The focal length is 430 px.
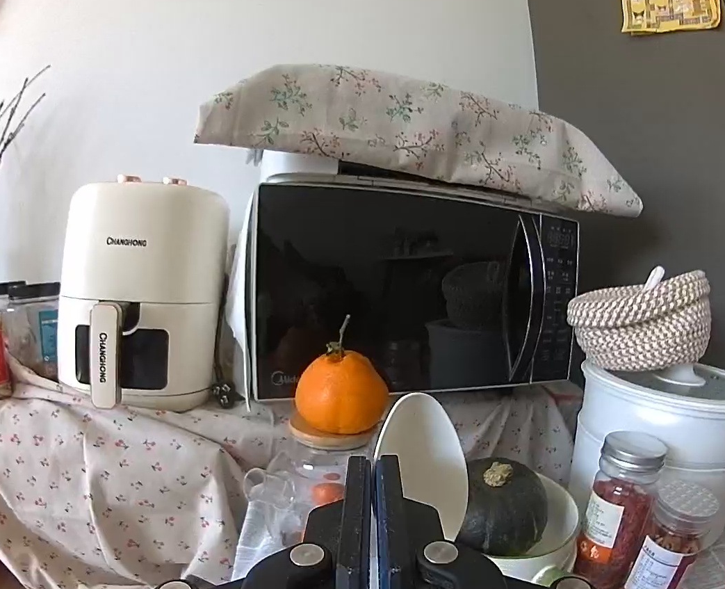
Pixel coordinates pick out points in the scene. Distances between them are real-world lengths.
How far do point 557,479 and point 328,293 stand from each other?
1.590 feet

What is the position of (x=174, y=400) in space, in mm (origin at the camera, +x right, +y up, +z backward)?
(-237, -126, -485)

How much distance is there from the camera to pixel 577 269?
58.0cm

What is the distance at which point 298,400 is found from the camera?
36.1 cm

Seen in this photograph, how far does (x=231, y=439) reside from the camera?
471 millimetres

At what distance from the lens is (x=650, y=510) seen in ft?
0.817

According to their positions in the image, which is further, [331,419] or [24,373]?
[24,373]

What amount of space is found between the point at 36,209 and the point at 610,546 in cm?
99.0

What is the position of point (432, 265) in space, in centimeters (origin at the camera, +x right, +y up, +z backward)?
(8.5, 3.7, -51.8)

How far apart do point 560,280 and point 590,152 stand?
20.1 centimetres

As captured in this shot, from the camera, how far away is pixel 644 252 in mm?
638

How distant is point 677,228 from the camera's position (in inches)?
22.29

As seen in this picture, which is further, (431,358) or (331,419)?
(431,358)

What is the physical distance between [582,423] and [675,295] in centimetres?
17.8

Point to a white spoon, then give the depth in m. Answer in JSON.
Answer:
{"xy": [429, 454], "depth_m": 0.177}

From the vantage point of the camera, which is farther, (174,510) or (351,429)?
(174,510)

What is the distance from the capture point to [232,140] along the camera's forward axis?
1.257 ft

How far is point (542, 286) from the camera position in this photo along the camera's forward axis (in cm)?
55.8
